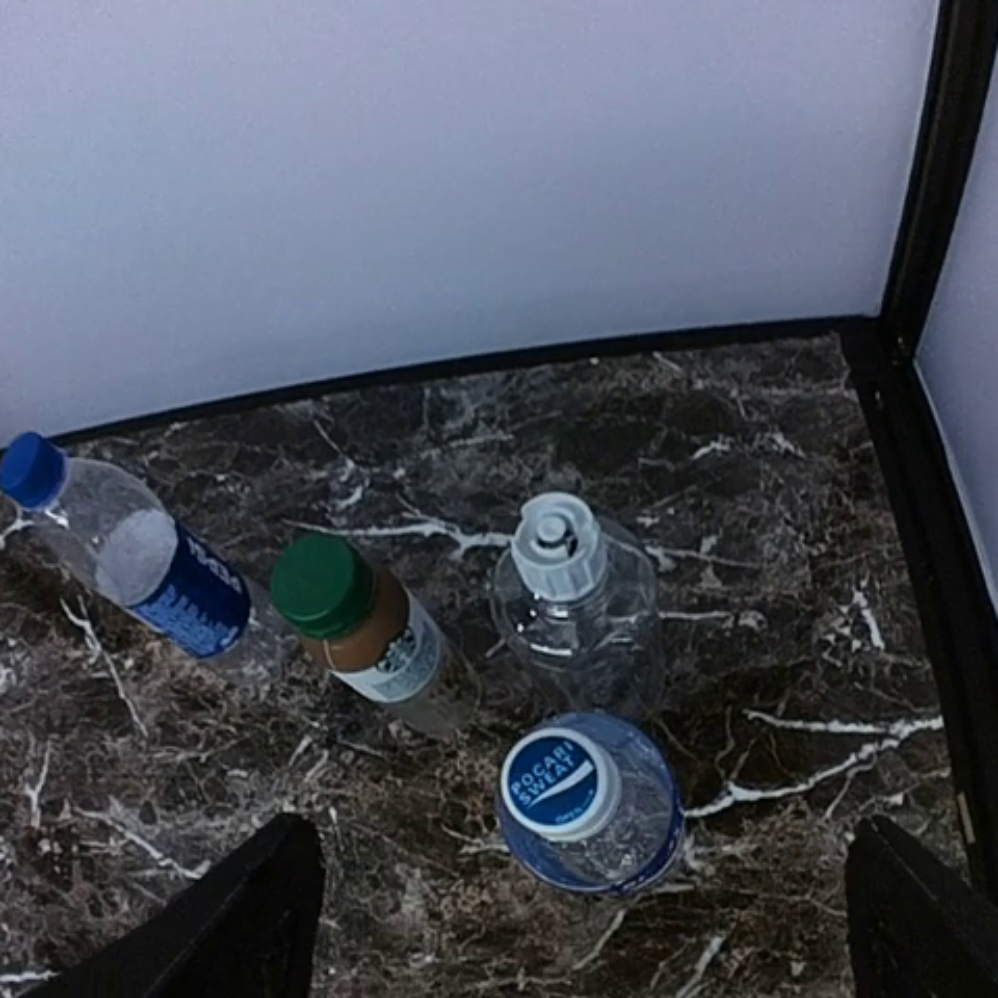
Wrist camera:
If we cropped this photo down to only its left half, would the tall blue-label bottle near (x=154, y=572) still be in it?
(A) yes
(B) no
(A)
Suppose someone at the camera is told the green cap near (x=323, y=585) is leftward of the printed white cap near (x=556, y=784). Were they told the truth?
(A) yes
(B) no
(A)
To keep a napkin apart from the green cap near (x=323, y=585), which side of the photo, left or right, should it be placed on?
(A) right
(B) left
(A)
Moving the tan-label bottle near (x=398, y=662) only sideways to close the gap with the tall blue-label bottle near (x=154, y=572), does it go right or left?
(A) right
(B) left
(B)
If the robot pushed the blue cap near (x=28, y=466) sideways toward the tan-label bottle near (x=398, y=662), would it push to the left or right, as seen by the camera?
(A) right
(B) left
(A)
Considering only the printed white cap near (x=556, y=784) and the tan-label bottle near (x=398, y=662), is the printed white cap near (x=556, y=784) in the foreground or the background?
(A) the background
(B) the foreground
(B)
